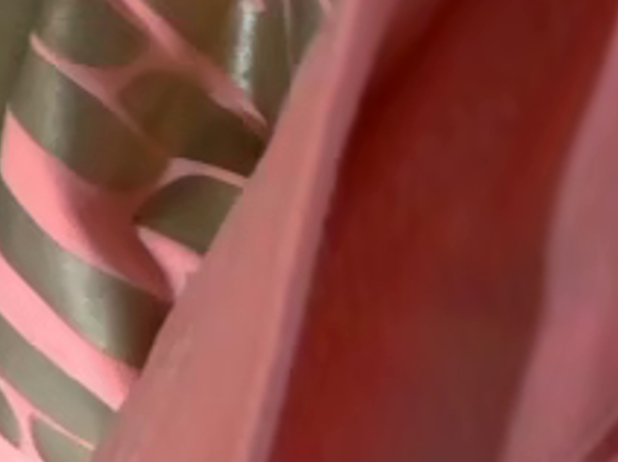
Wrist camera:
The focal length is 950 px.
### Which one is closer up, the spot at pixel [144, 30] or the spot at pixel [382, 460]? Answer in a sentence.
It looks like the spot at pixel [144, 30] is nearer.

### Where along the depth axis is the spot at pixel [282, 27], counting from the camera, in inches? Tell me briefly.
Close to 4.8 in.

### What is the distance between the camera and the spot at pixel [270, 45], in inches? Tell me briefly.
Close to 4.8 in.

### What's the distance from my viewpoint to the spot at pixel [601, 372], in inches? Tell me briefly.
Approximately 5.6 in.

